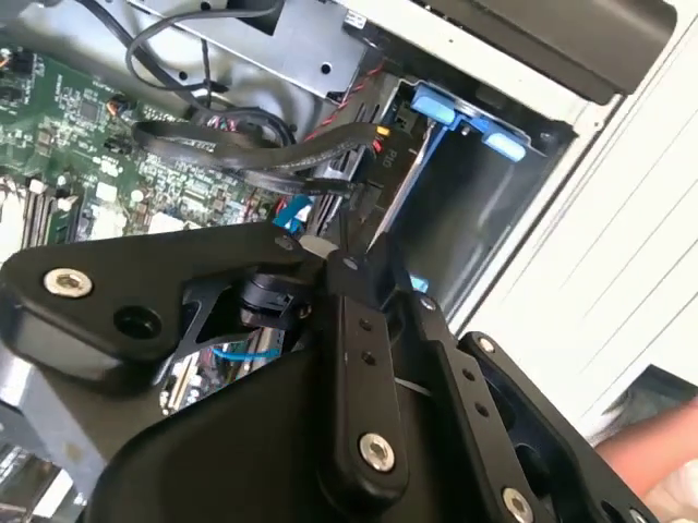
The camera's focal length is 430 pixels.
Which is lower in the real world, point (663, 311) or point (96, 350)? point (663, 311)
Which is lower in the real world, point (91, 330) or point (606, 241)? point (606, 241)
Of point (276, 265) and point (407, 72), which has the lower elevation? point (407, 72)
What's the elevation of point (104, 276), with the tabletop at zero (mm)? approx. 258 mm
